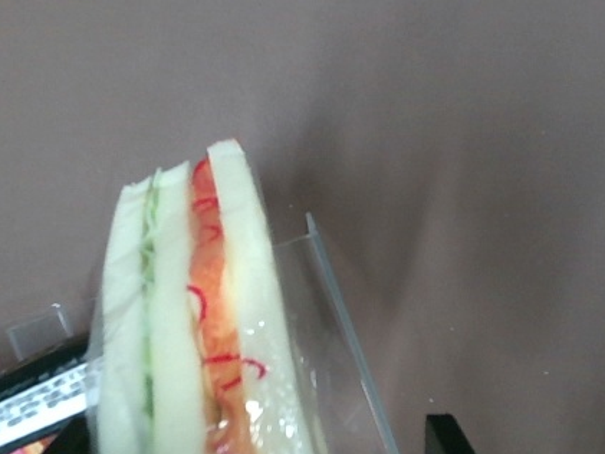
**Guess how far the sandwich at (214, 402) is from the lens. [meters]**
0.133 m

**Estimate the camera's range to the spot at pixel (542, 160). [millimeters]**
340 mm

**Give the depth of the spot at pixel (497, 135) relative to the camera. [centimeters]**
34.1 cm

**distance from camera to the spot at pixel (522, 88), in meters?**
0.338 m

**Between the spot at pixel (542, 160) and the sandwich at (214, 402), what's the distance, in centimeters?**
28.0 cm

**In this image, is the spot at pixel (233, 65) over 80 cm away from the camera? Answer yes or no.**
no

